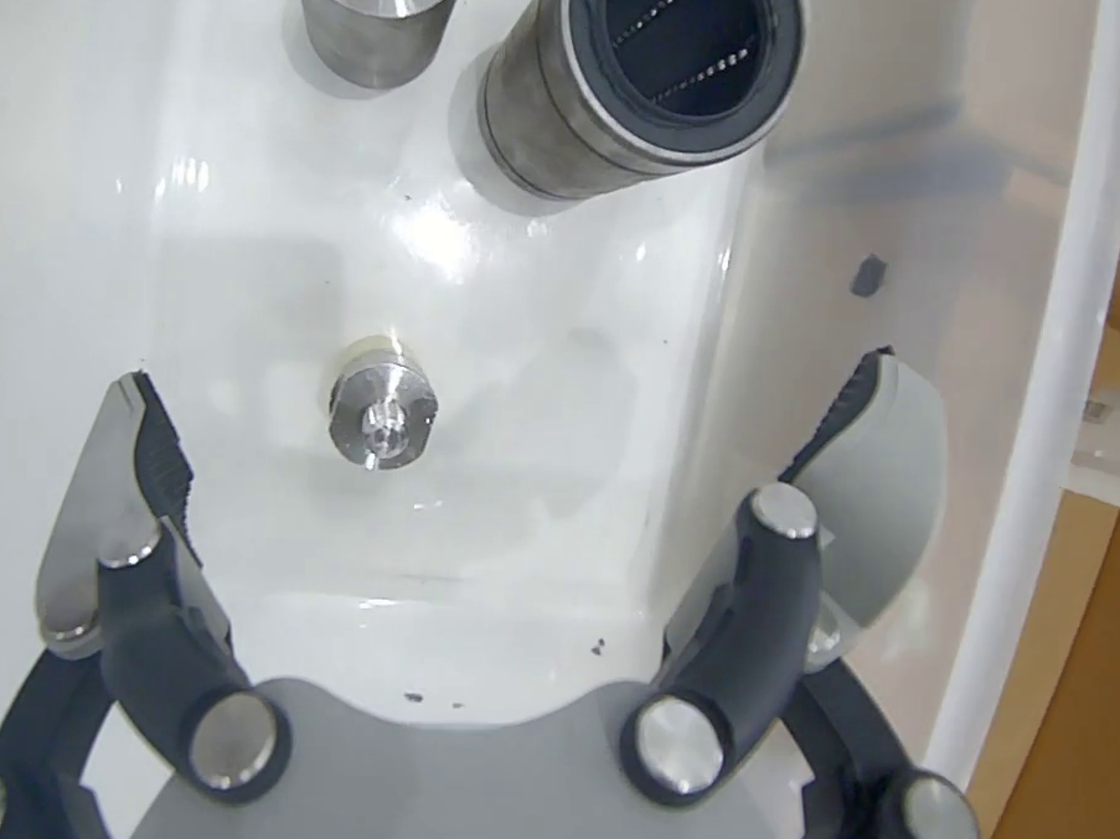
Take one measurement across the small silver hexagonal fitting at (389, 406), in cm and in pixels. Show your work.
Real span ≈ 2.4 cm
Edges: (332, 387), (433, 421)
Apparent span = √((433 − 332)² + (421 − 387)²) = 107 px
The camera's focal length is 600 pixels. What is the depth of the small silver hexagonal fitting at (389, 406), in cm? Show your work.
Depth = focal length × real span / apparent span = 600 × 2.4 / 107 = 13.5 cm
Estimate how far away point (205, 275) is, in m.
0.163
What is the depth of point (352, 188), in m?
0.167
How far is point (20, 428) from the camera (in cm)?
15.9
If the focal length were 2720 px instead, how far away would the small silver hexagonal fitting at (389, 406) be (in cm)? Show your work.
Depth = focal length × real span / apparent span = 2720 × 2.4 / 107 = 61.0 cm
